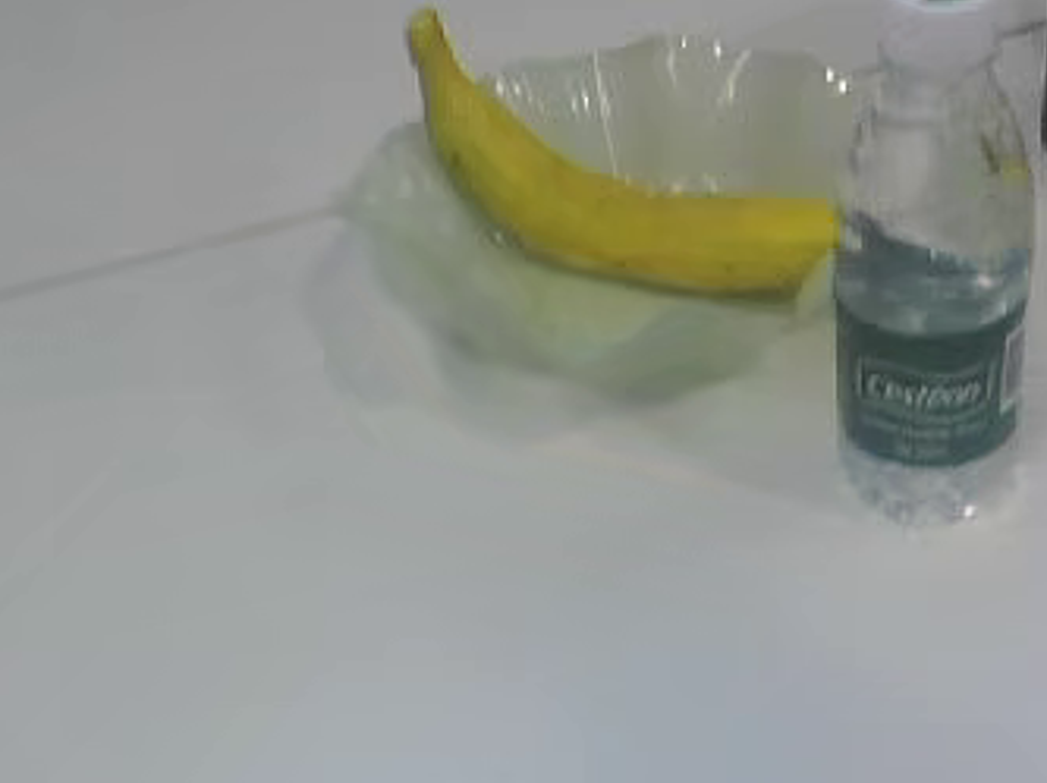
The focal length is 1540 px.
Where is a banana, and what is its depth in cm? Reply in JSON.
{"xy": [589, 221], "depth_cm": 61.5}
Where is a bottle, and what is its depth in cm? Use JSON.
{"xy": [938, 190], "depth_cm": 43.1}
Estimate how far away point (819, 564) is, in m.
0.502
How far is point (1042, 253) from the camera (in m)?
0.624
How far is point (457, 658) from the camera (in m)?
0.486
